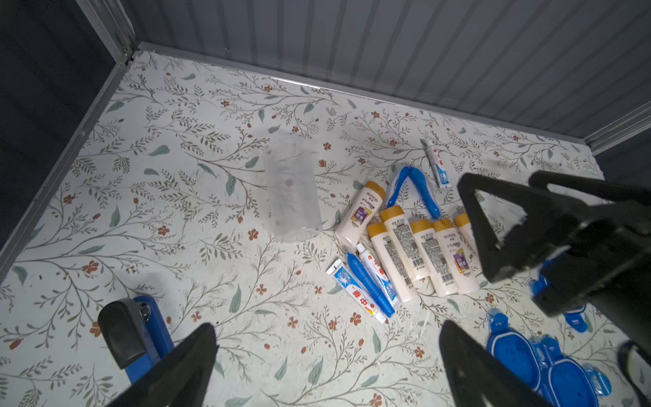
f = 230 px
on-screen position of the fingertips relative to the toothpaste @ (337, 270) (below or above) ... Below
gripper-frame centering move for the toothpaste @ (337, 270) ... 1 inch right, 6 inches down
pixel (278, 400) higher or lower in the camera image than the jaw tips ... Lower
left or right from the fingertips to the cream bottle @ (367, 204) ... Right
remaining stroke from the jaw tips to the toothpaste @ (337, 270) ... 8 inches
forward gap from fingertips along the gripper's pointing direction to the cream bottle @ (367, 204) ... 11 inches
